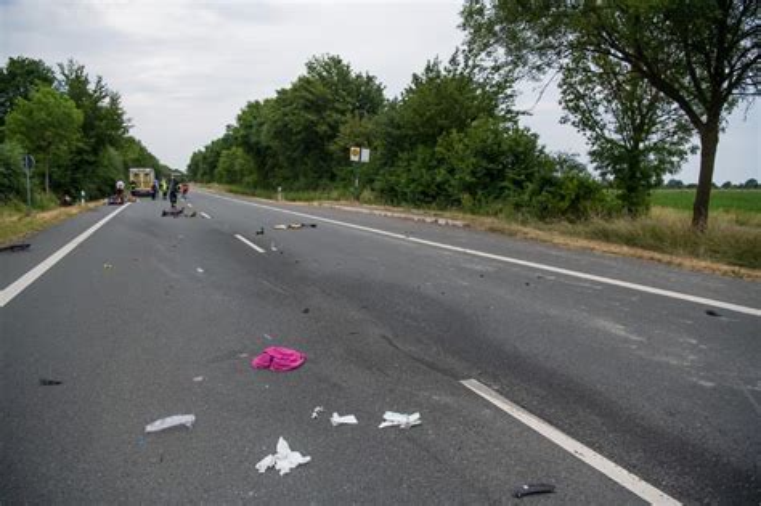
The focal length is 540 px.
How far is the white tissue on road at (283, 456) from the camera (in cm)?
312.1
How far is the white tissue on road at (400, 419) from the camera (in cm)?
361.9
